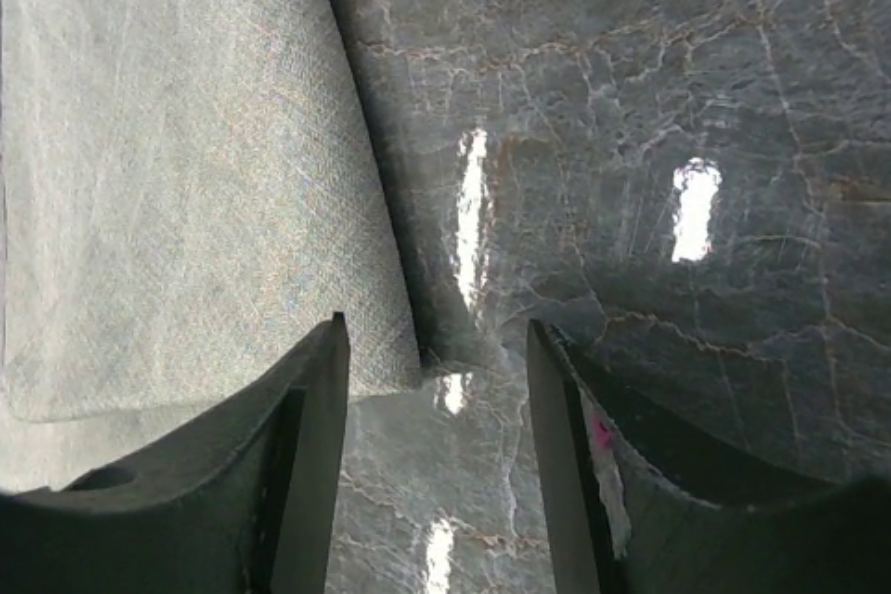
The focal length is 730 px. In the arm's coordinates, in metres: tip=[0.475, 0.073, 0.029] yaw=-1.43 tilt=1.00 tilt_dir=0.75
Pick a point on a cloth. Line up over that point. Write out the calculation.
Cloth: pixel (193, 212)
Where the gripper would land: (491, 328)
Gap right in the picture ≈ -0.112 m
Gap up in the picture ≈ 0.022 m
Picture right, in the arm's axes = (cos(yaw), sin(yaw)) = (cos(-1.43), sin(-1.43)) = (0.140, -0.990)
Picture up, in the arm's axes = (-sin(yaw), cos(yaw)) = (0.990, 0.140)
Move = gap right × picture right + gap up × picture up = -0.112 × (0.140, -0.990) + 0.022 × (0.990, 0.140) = (0.006, 0.114) m
New position = tip + move = (0.475, 0.073) + (0.006, 0.114) = (0.481, 0.187) m
Length of the move = √(0.006² + 0.114²) = 0.114 m
Already lined up (within 0.02 m)? 0.114 ≥ 0.02, so no
